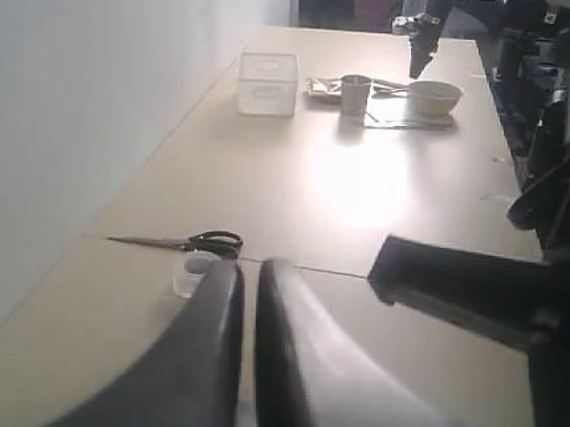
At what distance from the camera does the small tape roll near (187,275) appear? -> 84.7 centimeters
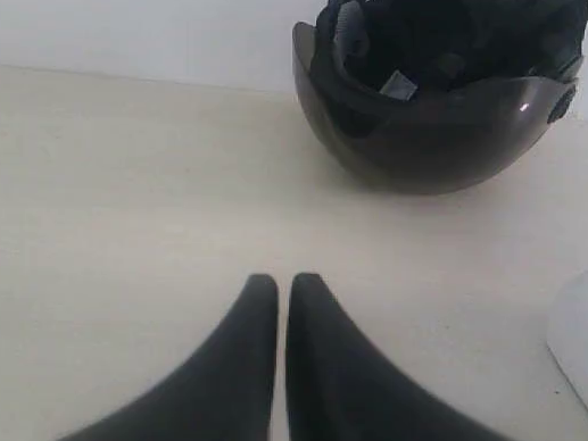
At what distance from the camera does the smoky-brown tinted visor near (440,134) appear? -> 40.8 centimeters
